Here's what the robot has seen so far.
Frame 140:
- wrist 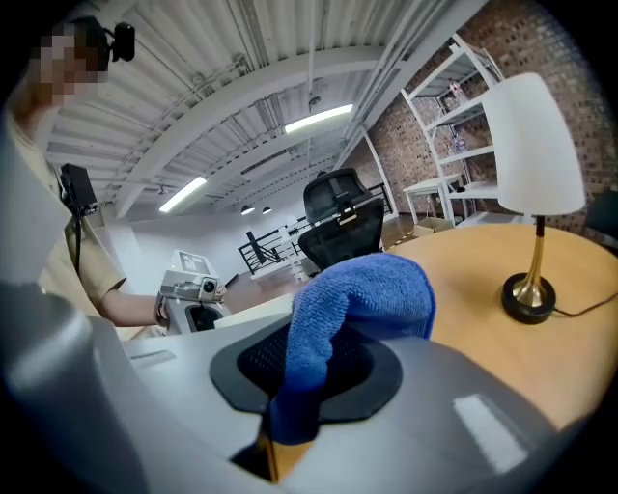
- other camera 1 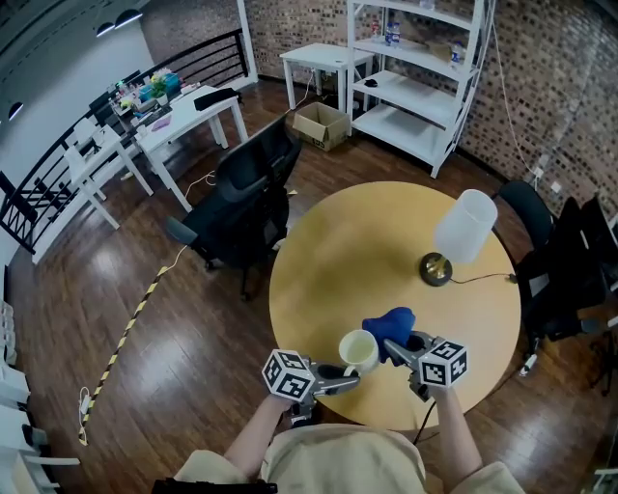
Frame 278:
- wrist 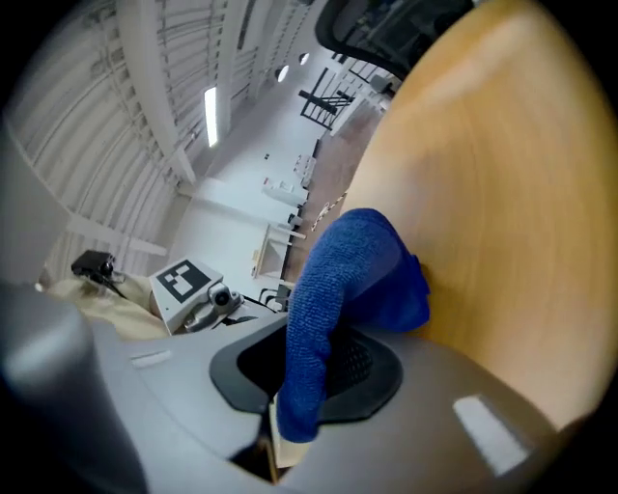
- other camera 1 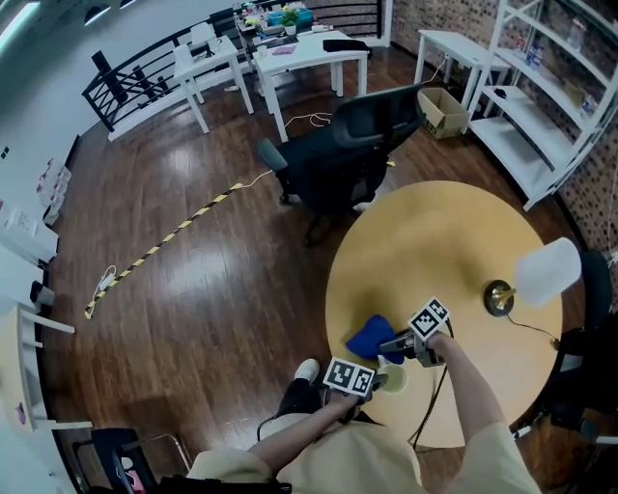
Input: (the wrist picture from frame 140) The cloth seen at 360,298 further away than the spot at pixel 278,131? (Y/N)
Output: N
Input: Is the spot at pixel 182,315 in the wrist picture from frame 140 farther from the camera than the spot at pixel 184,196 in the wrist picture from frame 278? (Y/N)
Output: N
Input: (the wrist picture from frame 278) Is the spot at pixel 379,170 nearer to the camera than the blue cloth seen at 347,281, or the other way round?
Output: the blue cloth seen at 347,281
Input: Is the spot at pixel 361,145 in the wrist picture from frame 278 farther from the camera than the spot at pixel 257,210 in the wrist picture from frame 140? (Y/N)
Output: N
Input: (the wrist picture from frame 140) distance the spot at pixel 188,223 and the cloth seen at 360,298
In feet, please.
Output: roughly 16.4 feet
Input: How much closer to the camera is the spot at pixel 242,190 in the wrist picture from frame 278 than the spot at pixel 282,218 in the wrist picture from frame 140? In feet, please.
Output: 5.3 feet
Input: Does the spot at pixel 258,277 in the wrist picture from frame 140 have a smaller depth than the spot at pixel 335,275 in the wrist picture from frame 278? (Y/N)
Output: N
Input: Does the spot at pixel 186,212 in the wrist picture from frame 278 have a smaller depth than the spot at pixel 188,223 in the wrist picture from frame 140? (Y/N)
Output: Y
